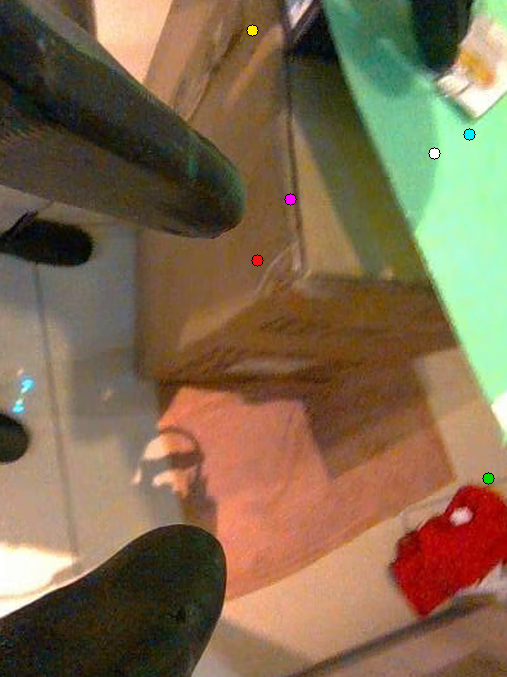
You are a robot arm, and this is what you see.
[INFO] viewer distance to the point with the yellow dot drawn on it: 387 mm
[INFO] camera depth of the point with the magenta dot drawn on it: 325 mm
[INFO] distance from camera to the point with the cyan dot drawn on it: 330 mm
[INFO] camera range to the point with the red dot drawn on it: 357 mm
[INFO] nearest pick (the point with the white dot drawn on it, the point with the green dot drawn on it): the point with the white dot drawn on it
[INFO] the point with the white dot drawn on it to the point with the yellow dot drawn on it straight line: 177 mm
